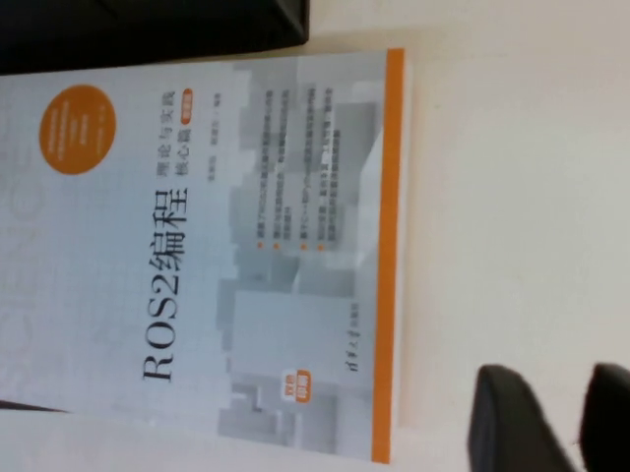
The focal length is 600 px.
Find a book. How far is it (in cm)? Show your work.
Location: (198, 247)
Edge pixels: (202, 63), (202, 431)
Size in pixels = 431 - 63 = 368 px
True size ≈ 14.7 cm
Distance from the camera = focal length · true size / size in pixels = 600 · 14.7 / 368 = 24.0 cm
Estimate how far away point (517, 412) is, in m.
0.10
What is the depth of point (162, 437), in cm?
28.3
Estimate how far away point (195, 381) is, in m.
0.24
